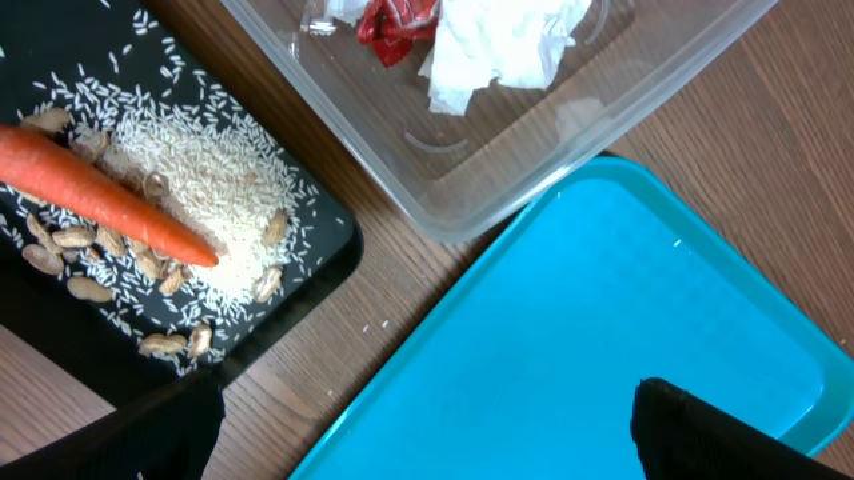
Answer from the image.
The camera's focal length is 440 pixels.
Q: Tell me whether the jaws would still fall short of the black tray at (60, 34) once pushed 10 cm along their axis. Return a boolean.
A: True
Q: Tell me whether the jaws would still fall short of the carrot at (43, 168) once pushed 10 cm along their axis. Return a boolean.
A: True
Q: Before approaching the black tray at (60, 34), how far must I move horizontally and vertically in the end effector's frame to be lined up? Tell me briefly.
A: It's 202 mm left and 71 mm up.
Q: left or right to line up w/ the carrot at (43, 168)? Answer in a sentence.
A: Relative to the end effector, the carrot at (43, 168) falls on the left.
